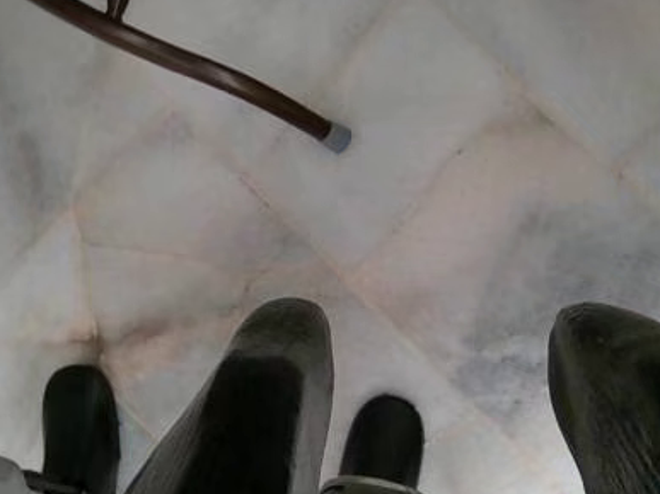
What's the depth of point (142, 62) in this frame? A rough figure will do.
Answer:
0.73 m.
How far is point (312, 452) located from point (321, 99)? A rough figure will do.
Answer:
0.65 m.
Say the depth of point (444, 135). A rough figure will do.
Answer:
0.69 m.
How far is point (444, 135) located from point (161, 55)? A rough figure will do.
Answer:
0.28 m.
